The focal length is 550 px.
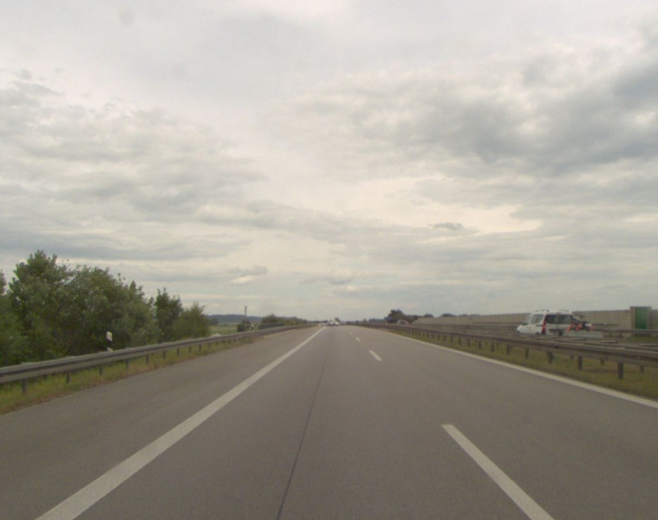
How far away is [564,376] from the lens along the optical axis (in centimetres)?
1309

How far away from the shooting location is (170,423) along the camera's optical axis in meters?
8.80

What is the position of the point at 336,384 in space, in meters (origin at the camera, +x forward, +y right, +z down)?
(13.35, 0.20, 3.10)

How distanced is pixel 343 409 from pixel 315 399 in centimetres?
139

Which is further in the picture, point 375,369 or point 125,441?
point 375,369

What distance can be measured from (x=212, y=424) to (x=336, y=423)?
6.53 ft

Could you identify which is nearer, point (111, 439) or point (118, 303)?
point (111, 439)

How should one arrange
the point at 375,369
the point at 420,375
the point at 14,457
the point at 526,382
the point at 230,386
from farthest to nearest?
the point at 375,369, the point at 420,375, the point at 230,386, the point at 526,382, the point at 14,457

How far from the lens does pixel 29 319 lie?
22.6 m

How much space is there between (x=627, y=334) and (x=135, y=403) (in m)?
17.6

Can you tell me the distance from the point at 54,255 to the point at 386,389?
2158 centimetres

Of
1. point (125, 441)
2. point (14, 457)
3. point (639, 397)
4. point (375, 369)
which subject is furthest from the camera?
point (375, 369)

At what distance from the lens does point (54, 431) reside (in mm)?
8410

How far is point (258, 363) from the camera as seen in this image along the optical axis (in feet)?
67.2

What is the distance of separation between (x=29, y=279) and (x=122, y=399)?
15.7 meters

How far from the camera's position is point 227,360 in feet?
72.1

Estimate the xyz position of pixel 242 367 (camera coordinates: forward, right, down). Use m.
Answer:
(18.79, -3.02, 3.76)

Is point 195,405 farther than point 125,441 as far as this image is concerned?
Yes

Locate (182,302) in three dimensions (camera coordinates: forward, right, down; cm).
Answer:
(3994, -1067, 318)

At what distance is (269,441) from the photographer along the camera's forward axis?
726cm

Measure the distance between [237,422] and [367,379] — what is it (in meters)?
5.78

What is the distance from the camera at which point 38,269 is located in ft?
85.2

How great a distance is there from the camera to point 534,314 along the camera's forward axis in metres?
62.0
